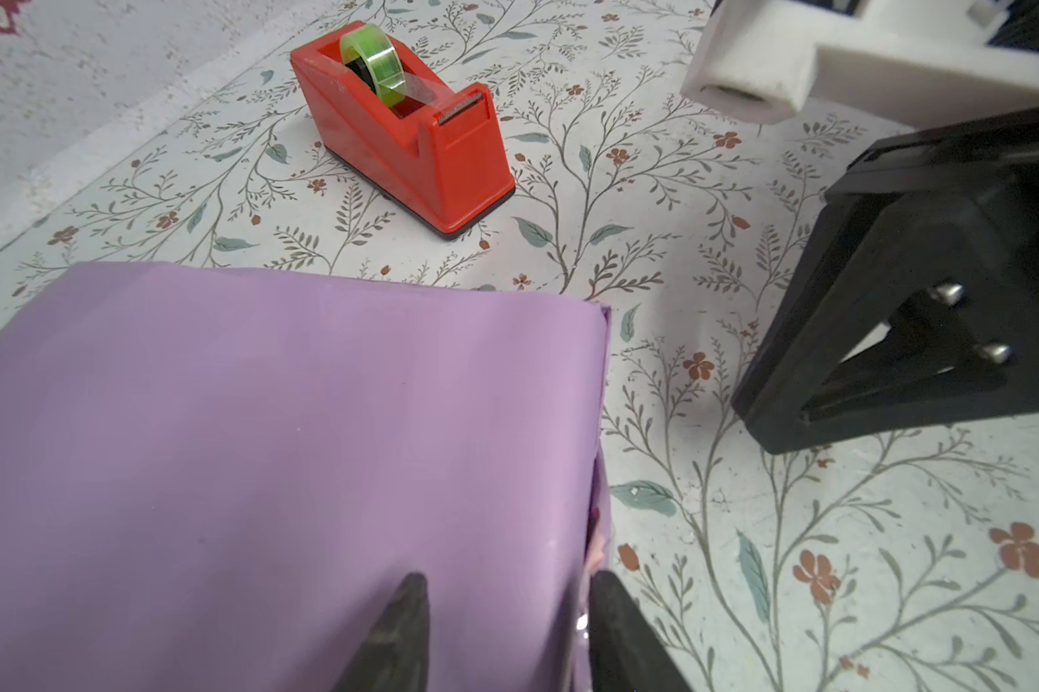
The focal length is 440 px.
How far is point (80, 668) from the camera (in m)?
0.10
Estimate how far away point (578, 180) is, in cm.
29.7
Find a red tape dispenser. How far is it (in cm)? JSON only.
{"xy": [417, 136], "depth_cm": 24.0}
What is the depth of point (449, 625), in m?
0.09
